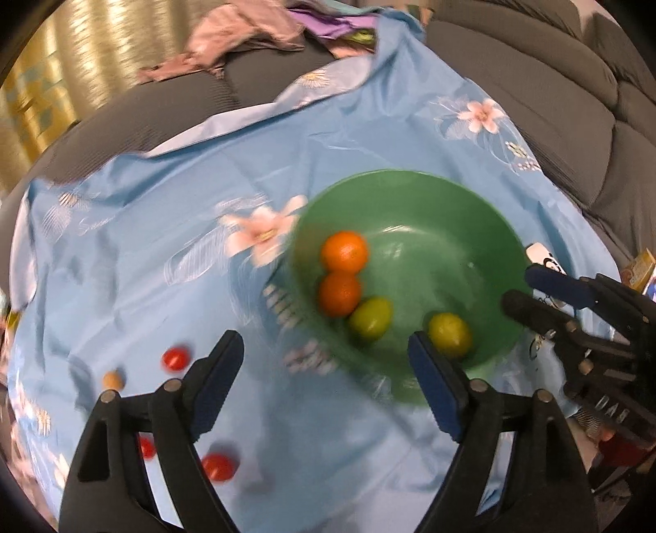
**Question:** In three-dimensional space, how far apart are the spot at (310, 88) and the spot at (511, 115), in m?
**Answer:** 0.486m

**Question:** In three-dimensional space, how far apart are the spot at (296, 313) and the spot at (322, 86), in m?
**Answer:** 0.481m

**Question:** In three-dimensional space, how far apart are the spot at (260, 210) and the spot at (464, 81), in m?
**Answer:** 0.612m

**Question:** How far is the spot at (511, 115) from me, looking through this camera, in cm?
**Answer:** 40.8cm

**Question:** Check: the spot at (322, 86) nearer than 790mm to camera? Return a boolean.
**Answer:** true

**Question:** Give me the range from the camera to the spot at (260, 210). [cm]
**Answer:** 30.1cm

